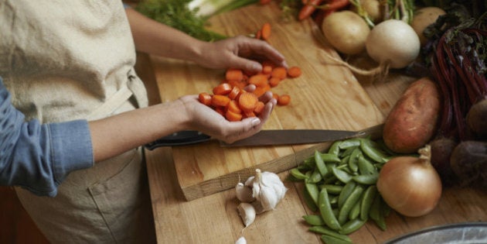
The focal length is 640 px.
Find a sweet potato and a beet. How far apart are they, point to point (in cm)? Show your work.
Sweet potato: pixel (413, 118), depth ≈ 89.6 cm
Beet: pixel (443, 159), depth ≈ 84.2 cm
Difference across the image ≈ 6.1 cm
Depth difference = 89.6 − 84.2 = 5.4 cm
Distance = √(difference across the image² + depth difference²) = √(6.1² + 5.4²) = 8.1 cm
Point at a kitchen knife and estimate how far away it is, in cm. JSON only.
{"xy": [268, 138], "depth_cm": 93.2}
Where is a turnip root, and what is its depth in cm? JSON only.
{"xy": [393, 43], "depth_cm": 99.0}
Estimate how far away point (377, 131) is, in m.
0.941
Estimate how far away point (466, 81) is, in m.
0.888
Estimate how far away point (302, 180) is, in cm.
90.7
